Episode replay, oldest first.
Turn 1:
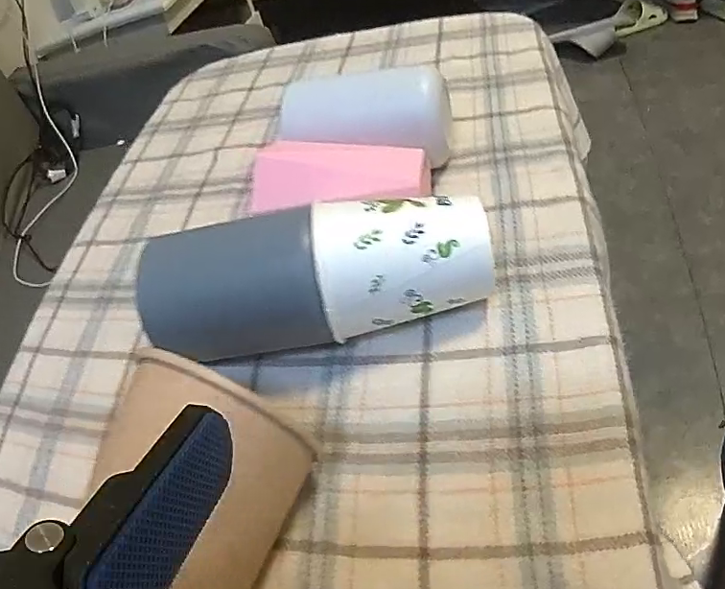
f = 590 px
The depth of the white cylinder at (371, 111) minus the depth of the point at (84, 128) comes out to -66 centimeters.
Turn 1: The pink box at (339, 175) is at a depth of 32 centimeters.
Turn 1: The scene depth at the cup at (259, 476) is 22 centimeters.
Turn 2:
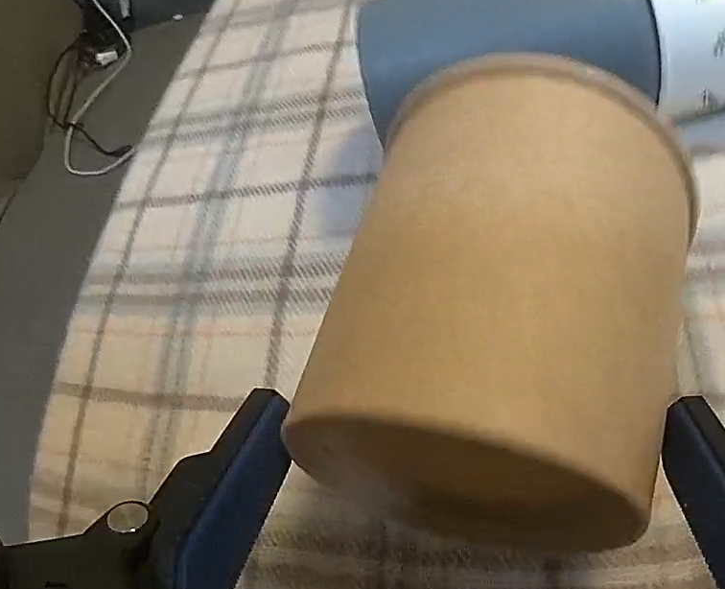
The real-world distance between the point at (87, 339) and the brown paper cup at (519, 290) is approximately 23 centimeters.
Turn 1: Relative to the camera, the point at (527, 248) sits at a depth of 32 centimeters.
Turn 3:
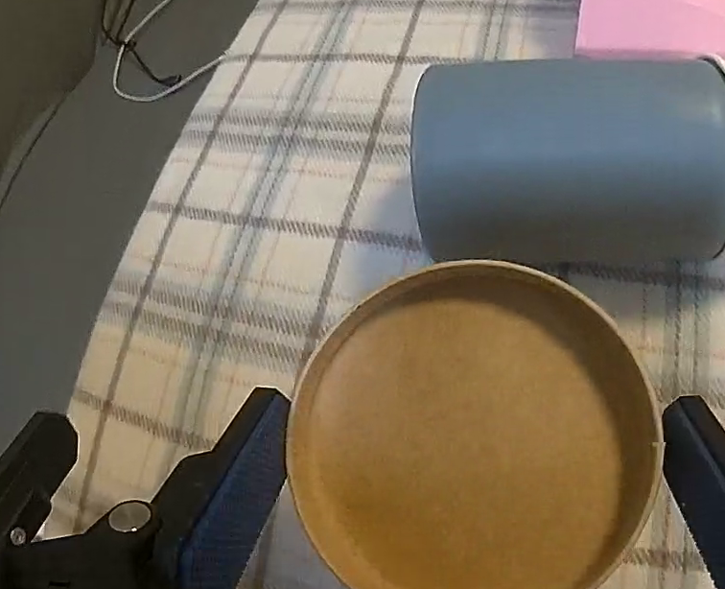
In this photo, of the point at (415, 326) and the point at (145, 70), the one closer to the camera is the point at (415, 326).
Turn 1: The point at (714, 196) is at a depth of 96 centimeters.
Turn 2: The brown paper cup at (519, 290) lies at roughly 9 centimeters from the camera.
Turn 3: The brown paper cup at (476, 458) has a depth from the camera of 11 centimeters.
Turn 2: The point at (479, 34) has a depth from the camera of 17 centimeters.
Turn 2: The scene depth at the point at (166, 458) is 21 centimeters.
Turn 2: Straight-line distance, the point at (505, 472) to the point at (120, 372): 20 centimeters.
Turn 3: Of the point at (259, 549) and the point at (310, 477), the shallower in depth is the point at (310, 477).
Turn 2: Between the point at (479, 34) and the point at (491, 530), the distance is 15 centimeters.
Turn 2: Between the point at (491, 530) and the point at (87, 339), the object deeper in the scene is the point at (87, 339).
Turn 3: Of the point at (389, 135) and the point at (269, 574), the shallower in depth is the point at (269, 574).
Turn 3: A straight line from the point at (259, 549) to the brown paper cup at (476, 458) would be 13 centimeters long.
